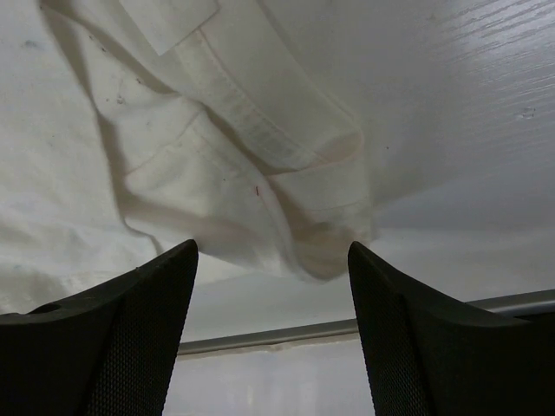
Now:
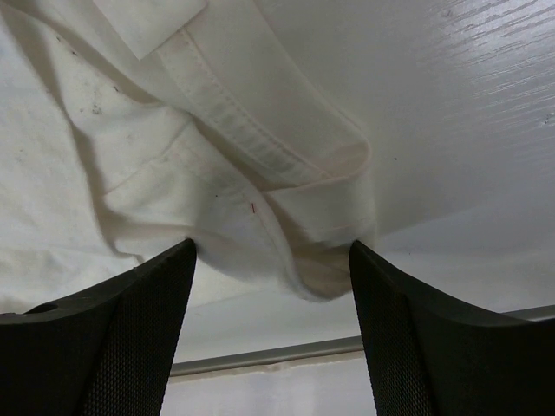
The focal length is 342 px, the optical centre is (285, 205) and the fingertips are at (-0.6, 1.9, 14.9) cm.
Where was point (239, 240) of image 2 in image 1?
[244, 222]
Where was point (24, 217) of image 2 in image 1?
[53, 197]
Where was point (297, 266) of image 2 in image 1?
[296, 249]
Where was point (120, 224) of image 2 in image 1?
[137, 204]
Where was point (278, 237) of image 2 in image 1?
[280, 219]
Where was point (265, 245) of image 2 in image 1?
[268, 228]
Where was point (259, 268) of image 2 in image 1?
[262, 250]
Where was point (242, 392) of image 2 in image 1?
[246, 371]
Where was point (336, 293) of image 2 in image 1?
[333, 274]
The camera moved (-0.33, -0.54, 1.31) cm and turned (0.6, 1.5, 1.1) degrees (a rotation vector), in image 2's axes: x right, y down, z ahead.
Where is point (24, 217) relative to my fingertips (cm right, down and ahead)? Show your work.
In image 1: (53, 197)
Lens distortion: small
Corrected for the turn = (53, 197) rotated by (-0.6, -1.5, -1.1) degrees = (40, 205)
Parallax in x = 40 − 24 = 16 px
Pixels from centre = 40 − 285 = -245 px
Depth = (focal length × move right − pixels from centre × move ahead) ÷ parallax = (342 × (-0.33) − (-245) × 1.31) ÷ 16 = (-112.86 − (-320.95)) ÷ 16 = 208.09 ÷ 16 = 13.0 cm
Right of the camera ≈ -10.1 cm
Down from the camera ≈ 0.4 cm
From the fingertips = (right, down, depth) − fingertips = (-10.1, 0.4, 13.0) − (-0.6, 1.9, 14.9) = (-9.5, -1.5, -1.9) cm
Is that point where the fingertips would close? no
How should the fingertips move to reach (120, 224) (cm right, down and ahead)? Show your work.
In image 1: (137, 204)
Lens distortion: small
Corrected for the turn = (137, 204) rotated by (-0.6, -1.5, -1.1) degrees = (126, 211)
Parallax in y = 211 − 224 = -13 px
Pixels from centre = 211 − 205 = 6 px
Depth = (focal length × move down − pixels from centre × move ahead) ÷ parallax = (342 × (-0.54) − 6 × 1.31) ÷ (-13) = (-184.68 − 7.86) ÷ (-13) = -192.54 ÷ (-13) = 14.8 cm
Right of the camera = (x − centre x) × depth ÷ focal length = (120 − 285) × 14.8 ÷ 342 = -7.1 cm
Down from the camera = (y − centre y) × depth ÷ focal length = (224 − 205) × 14.8 ÷ 342 = 0.8 cm
From the fingertips = (right, down, depth) − fingertips = (-7.1, 0.8, 14.8) − (-0.6, 1.9, 14.9) = (-6.5, -1.1, -0.1) cm
Is that point where the fingertips would close? no
